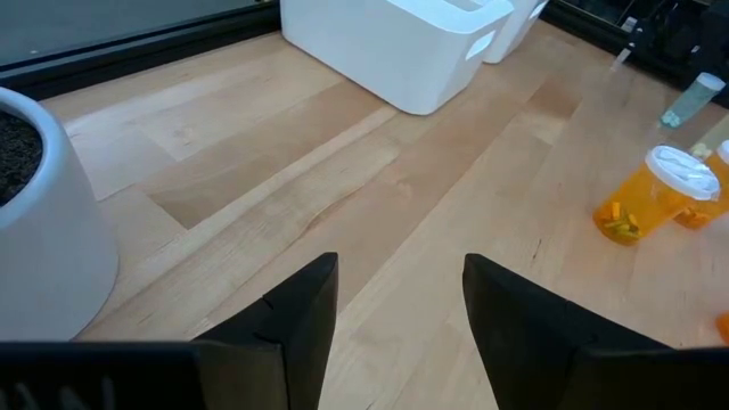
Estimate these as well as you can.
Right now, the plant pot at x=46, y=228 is 12 cm from the gripper tips.
